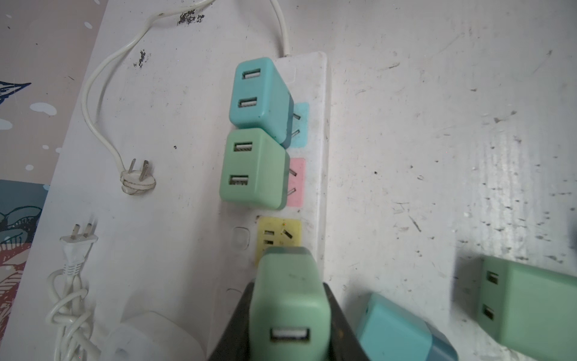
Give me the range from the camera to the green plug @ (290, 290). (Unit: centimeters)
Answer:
6.4 cm
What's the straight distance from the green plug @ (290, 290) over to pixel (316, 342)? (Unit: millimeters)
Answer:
16 mm
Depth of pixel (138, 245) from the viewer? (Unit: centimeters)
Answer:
23.1 cm
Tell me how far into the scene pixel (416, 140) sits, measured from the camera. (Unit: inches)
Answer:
6.1 in
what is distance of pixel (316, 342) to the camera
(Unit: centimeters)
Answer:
6.2 cm
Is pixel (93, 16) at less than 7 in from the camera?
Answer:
No
